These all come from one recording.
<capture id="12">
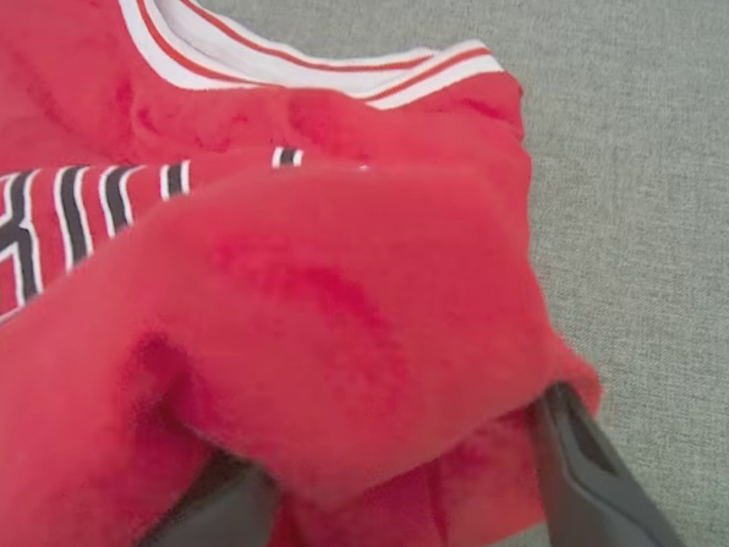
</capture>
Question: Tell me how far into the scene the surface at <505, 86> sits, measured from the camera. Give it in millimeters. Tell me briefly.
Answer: 216 mm from the camera.

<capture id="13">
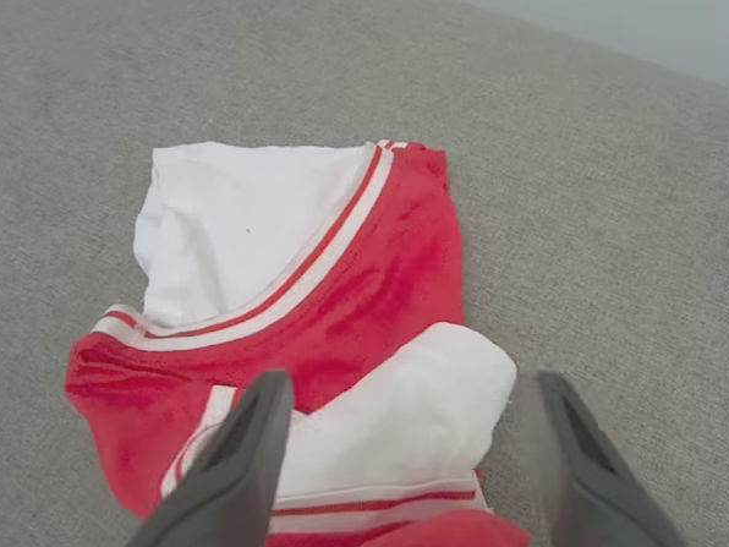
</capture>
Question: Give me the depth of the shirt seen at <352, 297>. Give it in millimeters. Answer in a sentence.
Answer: It's 259 mm away.

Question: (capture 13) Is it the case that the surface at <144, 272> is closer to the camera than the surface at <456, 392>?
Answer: nope

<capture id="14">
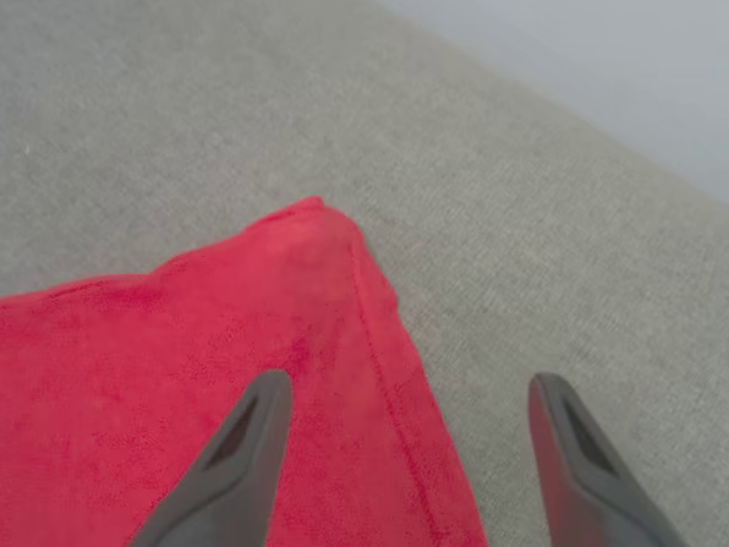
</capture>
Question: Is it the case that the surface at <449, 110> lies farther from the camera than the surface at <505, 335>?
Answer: yep

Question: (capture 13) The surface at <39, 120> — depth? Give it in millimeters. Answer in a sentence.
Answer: The surface at <39, 120> sits about 379 mm away.

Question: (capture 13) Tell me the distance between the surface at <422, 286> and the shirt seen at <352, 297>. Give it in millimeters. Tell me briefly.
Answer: Roughly 31 mm in a straight line.

